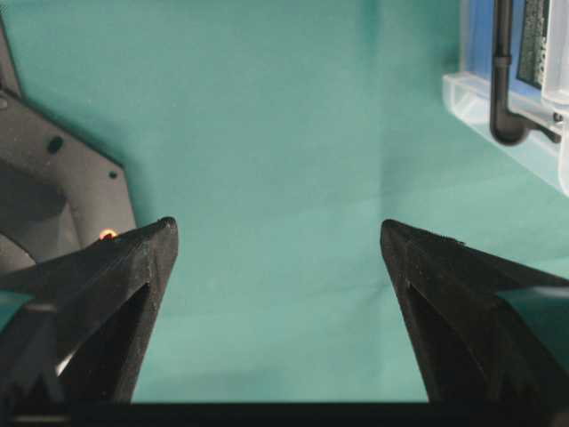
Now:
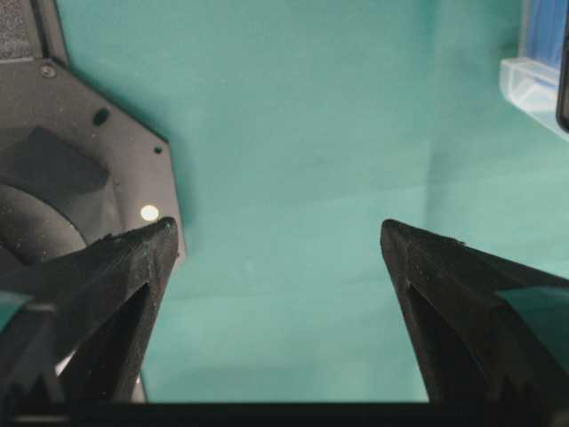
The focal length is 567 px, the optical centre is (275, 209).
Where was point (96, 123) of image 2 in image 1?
[50, 151]
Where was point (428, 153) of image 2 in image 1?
[379, 167]
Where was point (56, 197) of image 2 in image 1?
[12, 224]
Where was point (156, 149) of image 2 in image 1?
[111, 174]
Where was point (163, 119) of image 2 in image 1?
[117, 144]
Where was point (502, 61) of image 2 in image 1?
[444, 76]
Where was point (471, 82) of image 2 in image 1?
[416, 97]
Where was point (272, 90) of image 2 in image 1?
[223, 112]
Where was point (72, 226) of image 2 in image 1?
[27, 254]
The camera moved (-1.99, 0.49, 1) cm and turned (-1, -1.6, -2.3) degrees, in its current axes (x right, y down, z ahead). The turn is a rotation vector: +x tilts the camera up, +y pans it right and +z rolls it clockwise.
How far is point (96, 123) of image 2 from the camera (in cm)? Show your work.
Same point in image 1: (50, 151)
Lens distortion: small
Corrected for the turn = (50, 151) rotated by (1, 1.6, 2.3) degrees = (70, 133)
Shift in x = 70 − 96 = -26 px
Pixels from centre = 70 − 275 = -205 px
Depth = (focal length × move right − pixels from centre × move ahead) ÷ shift = (567 × (-1.99) − (-205) × 1) ÷ (-26) = (-1128.33 − (-205)) ÷ (-26) = -923.33 ÷ (-26) = 35.5 cm
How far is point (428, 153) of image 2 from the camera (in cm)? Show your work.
Same point in image 1: (379, 167)
Lens distortion: small
Corrected for the turn = (379, 167) rotated by (1, 1.6, 2.3) degrees = (397, 161)
Shift in x = 397 − 428 = -31 px
Pixels from centre = 397 − 275 = 122 px
Depth = (focal length × move right − pixels from centre × move ahead) ÷ shift = (567 × (-1.99) − 122 × 1) ÷ (-31) = (-1128.33 − 122) ÷ (-31) = -1250.33 ÷ (-31) = 40.3 cm
